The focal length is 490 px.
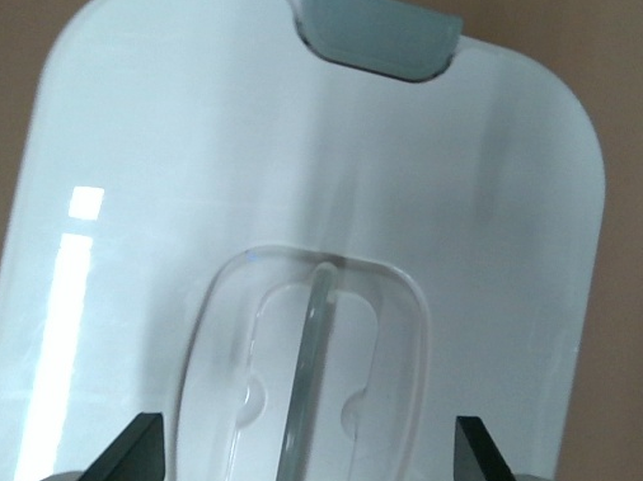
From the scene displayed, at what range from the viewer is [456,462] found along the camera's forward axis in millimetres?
144

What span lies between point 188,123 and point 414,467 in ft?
0.609

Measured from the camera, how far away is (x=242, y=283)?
0.215 m

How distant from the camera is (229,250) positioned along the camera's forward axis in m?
0.213

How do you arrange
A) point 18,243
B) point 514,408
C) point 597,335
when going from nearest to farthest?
point 18,243 → point 514,408 → point 597,335

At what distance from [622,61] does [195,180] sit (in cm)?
28.4

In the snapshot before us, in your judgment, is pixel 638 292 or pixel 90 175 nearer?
pixel 90 175

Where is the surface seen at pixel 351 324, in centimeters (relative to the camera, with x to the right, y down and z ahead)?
(1.4, 3.8, 22.4)

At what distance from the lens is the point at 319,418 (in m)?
0.220

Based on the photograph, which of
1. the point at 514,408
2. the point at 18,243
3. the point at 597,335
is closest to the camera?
the point at 18,243

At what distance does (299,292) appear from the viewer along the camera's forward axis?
219 mm

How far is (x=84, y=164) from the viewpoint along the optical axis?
0.204m

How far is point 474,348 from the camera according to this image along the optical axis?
231 millimetres

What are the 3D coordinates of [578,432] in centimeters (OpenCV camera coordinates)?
(16.8, 12.5, 31.2)

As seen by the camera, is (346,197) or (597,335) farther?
(597,335)

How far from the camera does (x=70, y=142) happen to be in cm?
20.3

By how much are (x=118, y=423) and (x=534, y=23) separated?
32.3 cm

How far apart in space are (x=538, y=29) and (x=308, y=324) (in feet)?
0.791

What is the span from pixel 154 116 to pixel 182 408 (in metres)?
0.124

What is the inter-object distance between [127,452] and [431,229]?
0.504 feet

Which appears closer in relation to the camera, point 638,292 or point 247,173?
point 247,173

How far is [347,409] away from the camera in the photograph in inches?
8.75

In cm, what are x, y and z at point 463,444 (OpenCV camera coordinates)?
(4.0, 5.7, 13.6)
